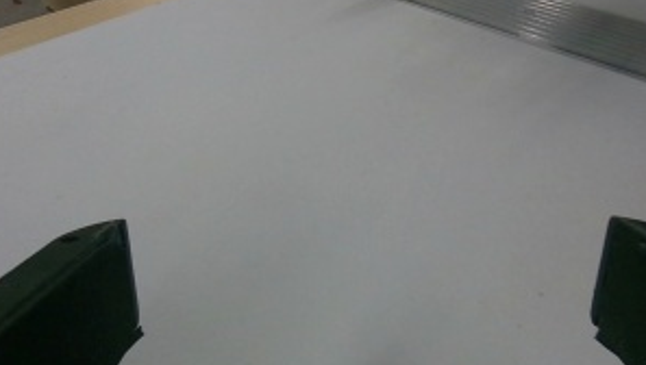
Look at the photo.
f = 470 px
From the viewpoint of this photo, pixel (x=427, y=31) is 37 centimetres away.
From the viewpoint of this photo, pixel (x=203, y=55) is 33 centimetres away.
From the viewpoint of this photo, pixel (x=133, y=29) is 36 centimetres away.
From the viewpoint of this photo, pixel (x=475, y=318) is 19 centimetres away.
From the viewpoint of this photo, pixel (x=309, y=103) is 29 centimetres away.
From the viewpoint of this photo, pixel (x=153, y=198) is 23 centimetres away.
